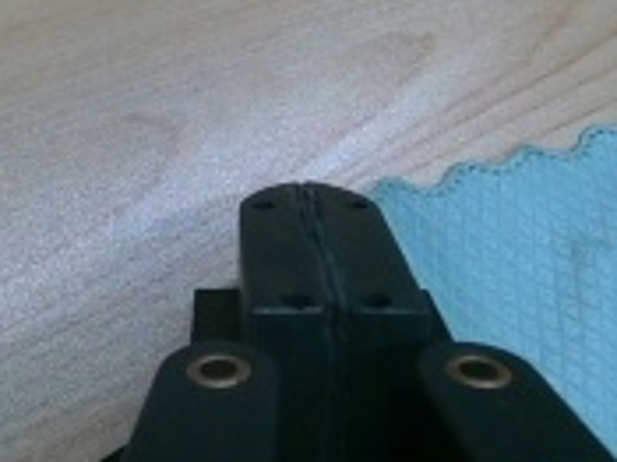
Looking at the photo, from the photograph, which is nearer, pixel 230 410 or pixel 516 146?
pixel 230 410

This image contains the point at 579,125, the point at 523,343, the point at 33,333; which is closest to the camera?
the point at 33,333

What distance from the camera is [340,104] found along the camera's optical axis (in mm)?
130

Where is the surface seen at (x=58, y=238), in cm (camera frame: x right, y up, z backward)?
(-3.6, -0.1, -10.7)

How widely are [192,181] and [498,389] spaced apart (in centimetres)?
6.1

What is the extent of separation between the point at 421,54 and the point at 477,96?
0.012 meters

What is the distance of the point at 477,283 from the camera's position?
0.406ft

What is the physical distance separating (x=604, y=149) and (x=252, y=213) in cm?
6.9

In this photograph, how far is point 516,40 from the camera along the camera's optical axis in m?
0.146

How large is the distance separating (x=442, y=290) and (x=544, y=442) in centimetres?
5.6

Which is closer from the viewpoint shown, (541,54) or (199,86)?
(199,86)

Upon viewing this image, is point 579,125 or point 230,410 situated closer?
point 230,410

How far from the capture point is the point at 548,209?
0.435 ft

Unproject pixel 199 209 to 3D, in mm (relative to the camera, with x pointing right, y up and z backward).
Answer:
(-17, 3, -115)

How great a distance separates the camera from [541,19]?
5.91 inches

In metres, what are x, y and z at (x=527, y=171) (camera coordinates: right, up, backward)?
(0.037, 0.010, -0.134)

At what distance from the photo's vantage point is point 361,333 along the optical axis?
79 mm

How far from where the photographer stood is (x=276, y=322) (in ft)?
0.254

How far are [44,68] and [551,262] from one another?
0.287ft

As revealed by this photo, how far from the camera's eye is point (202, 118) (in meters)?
0.121

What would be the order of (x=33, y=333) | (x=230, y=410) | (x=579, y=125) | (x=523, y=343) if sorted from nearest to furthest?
(x=230, y=410), (x=33, y=333), (x=523, y=343), (x=579, y=125)

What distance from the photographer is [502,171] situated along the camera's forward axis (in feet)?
0.436
